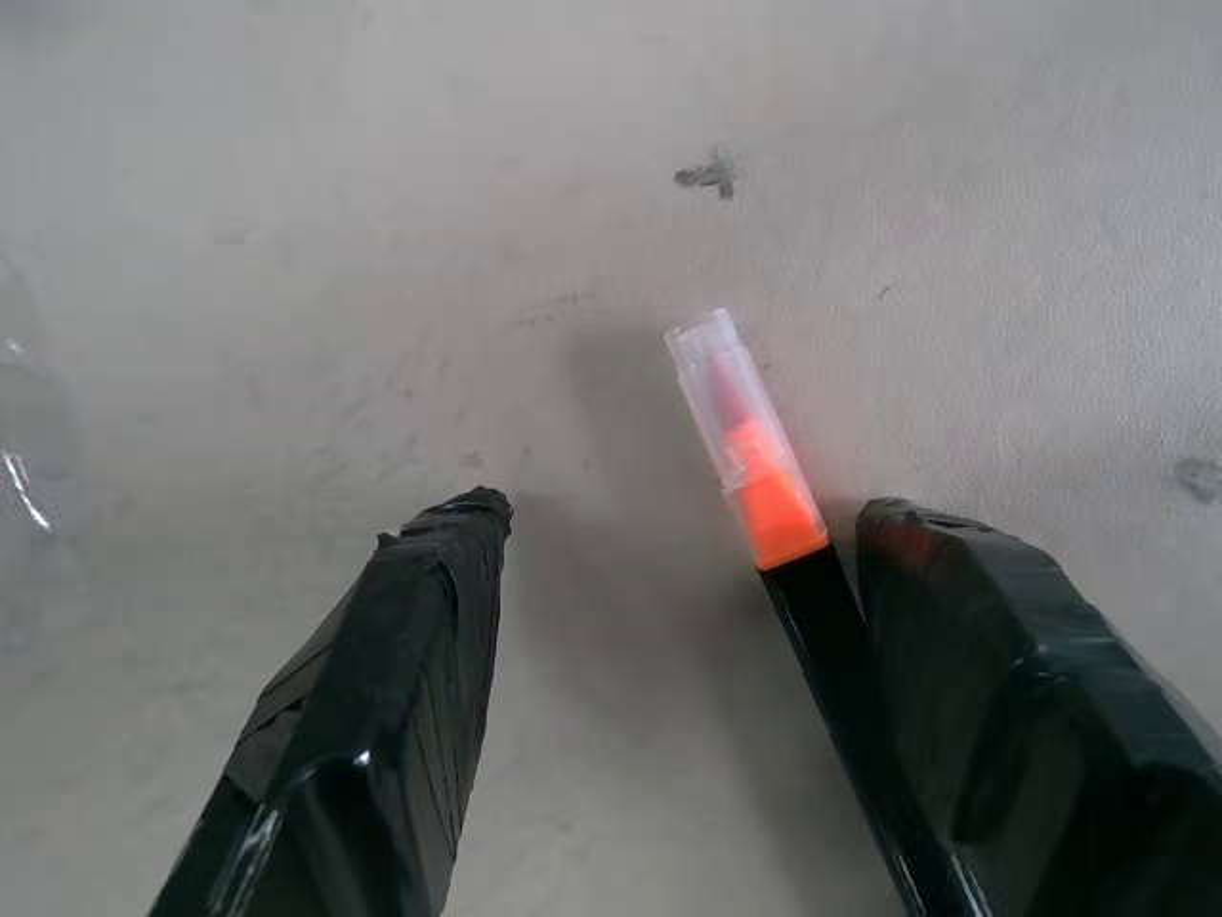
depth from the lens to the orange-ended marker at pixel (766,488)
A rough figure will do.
10 cm
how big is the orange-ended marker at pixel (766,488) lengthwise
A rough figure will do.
3 cm
